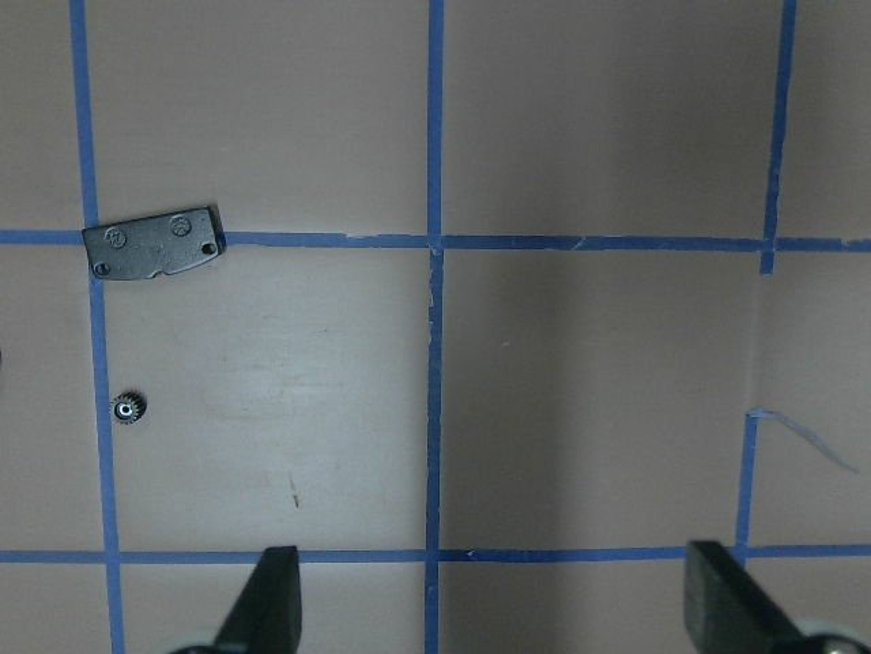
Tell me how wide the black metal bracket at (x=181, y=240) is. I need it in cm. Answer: 3.9 centimeters.
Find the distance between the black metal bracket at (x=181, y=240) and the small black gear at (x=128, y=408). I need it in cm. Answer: 12.8 centimeters.
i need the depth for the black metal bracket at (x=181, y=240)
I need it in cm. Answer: 43.3 centimeters.
